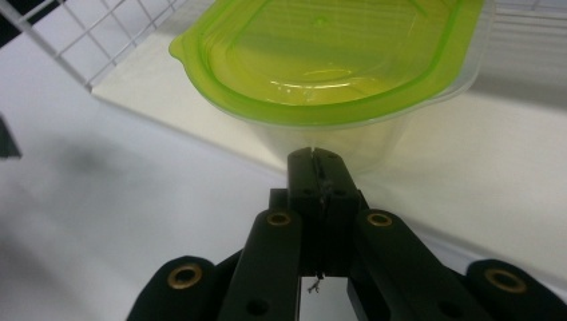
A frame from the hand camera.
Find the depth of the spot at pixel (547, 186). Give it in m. It's roughly 0.119 meters from the lens.
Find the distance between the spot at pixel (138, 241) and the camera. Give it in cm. It's roughly 15.9 centimeters from the lens.
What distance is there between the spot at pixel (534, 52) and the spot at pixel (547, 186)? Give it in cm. Somewhere around 8.2 centimeters.
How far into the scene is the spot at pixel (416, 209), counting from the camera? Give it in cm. The spot at pixel (416, 209) sits about 12.5 centimeters away.
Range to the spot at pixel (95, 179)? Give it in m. 0.190 meters, roughly.
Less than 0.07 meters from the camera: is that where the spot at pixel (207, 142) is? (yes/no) no
